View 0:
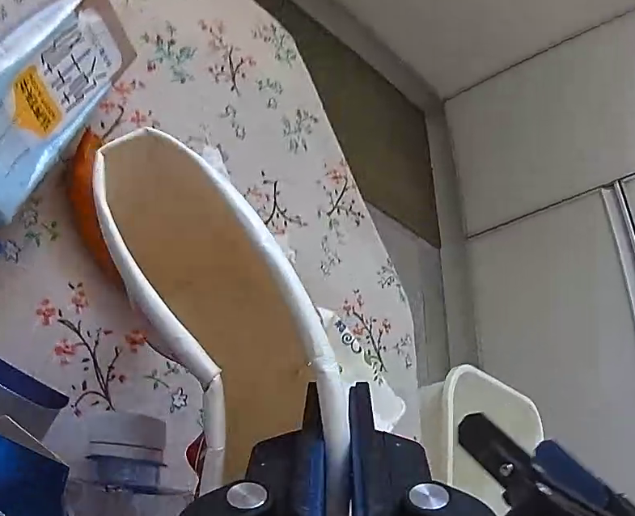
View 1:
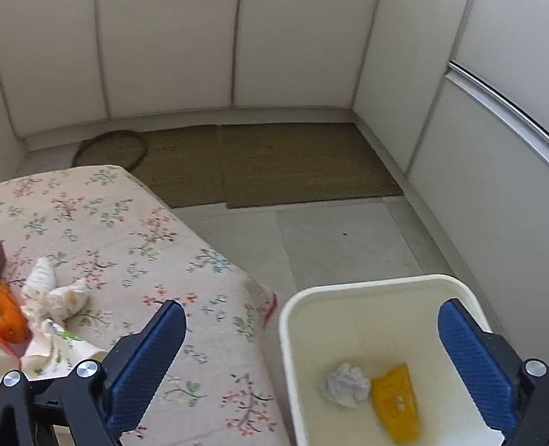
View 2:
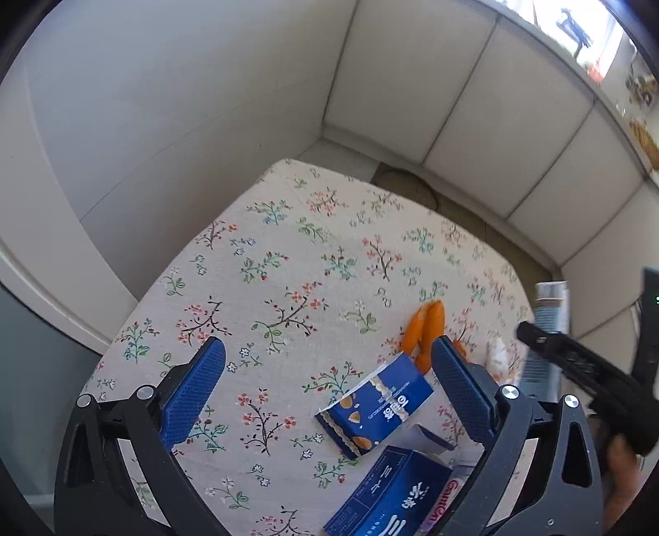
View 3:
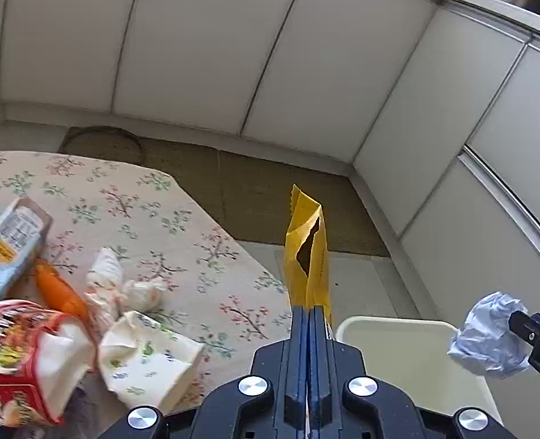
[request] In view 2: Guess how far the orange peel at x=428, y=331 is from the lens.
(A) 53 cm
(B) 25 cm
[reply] B
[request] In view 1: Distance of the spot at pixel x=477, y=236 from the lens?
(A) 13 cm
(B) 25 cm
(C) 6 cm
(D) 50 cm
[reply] D
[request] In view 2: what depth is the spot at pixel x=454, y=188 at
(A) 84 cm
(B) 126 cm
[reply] A
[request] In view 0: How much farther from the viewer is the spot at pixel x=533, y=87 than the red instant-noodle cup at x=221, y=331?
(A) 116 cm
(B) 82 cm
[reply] B
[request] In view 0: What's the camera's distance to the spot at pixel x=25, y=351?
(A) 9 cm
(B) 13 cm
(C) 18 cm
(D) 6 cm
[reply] C
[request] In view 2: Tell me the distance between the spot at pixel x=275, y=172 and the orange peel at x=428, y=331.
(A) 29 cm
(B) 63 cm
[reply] A
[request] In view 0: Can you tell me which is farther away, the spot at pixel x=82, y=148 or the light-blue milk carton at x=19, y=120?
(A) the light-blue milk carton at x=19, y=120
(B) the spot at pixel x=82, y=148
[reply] B
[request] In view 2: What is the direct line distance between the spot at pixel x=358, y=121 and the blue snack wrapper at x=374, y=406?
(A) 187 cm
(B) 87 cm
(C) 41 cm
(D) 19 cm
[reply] B
